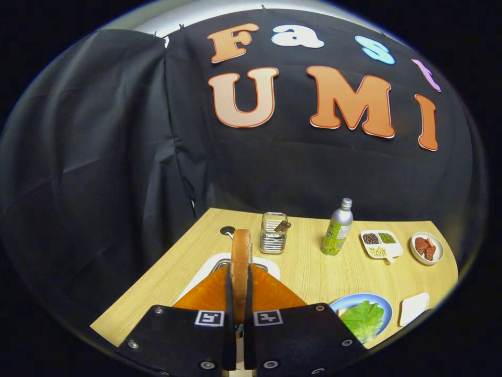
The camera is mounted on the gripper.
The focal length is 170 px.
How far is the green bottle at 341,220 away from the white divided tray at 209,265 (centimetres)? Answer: 34.4 centimetres
